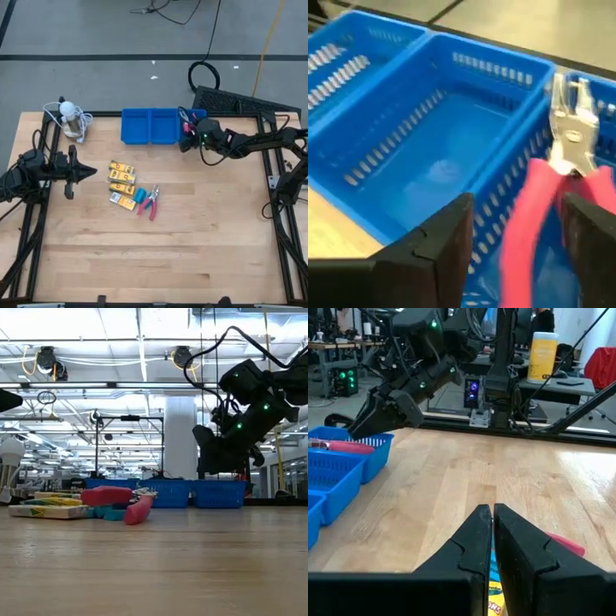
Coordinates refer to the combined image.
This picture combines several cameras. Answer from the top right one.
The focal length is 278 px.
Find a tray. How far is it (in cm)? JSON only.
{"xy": [386, 128], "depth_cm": 21.7}
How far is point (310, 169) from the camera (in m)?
0.174
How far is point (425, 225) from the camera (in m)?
0.075
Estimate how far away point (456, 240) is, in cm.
7.5
